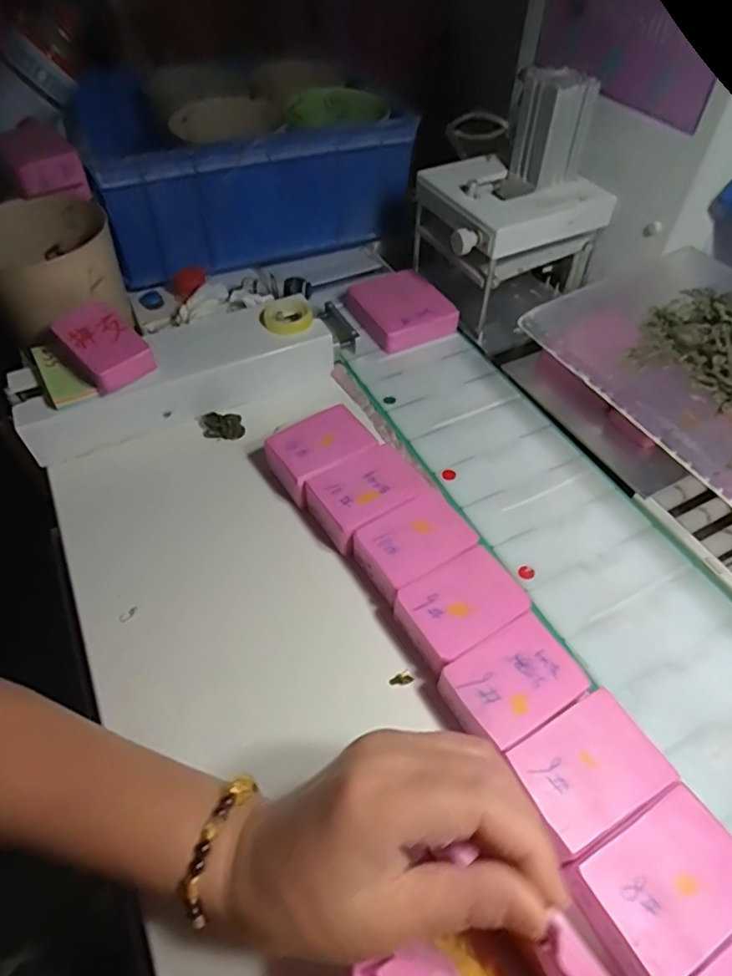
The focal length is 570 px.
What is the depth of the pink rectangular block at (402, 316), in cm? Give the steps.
Endpoints: (360, 325), (445, 296)
Actual span ≈ 8.6 cm
Apparent span = sqrt((445 - 360)^2 + (325 - 296)^2) = 90 px
Depth = focal length * actual span / apparent span = 570 * 8.6 / 90 = 54.5 cm
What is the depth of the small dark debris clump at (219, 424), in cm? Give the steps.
Endpoints: (199, 424), (245, 428)
Actual span ≈ 3.8 cm
Apparent span = sqrt((245 - 199)^2 + (428 - 424)^2) = 46 px
Depth = focal length * actual span / apparent span = 570 * 3.8 / 46 = 47.1 cm
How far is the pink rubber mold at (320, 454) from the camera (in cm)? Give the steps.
Endpoints: (278, 481), (355, 417)
Actual span ≈ 7.7 cm
Apparent span = sqrt((355 - 278)^2 + (481 - 417)^2) = 100 px
Depth = focal length * actual span / apparent span = 570 * 7.7 / 100 = 43.9 cm
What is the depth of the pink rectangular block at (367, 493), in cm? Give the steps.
Endpoints: (319, 526), (403, 457)
Actual span ≈ 7.8 cm
Apparent span = sqrt((403 - 319)^2 + (526 - 457)^2) = 109 px
Depth = focal length * actual span / apparent span = 570 * 7.8 / 109 = 40.8 cm
